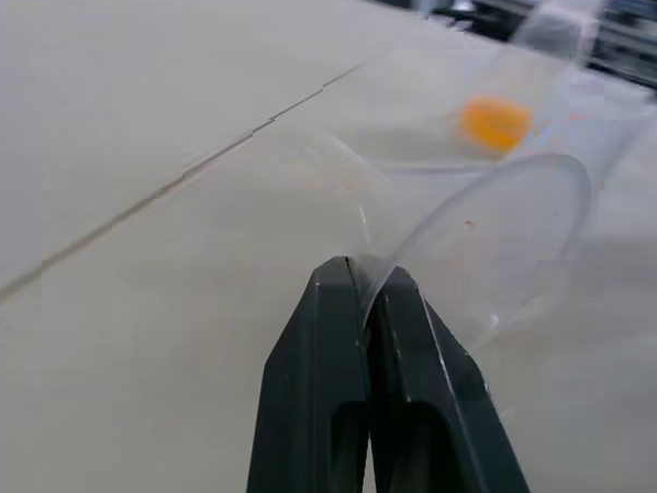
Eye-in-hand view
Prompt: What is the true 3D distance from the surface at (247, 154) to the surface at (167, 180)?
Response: 62 millimeters

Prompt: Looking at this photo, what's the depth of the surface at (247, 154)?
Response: 298 millimeters

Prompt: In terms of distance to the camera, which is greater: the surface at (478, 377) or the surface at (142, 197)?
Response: The surface at (142, 197)

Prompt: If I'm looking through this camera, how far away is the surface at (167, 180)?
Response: 259 millimeters

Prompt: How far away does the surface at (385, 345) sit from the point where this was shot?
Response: 67 millimeters

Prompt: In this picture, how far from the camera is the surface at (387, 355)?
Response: 66 millimeters

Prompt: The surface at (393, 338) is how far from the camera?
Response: 66 millimeters

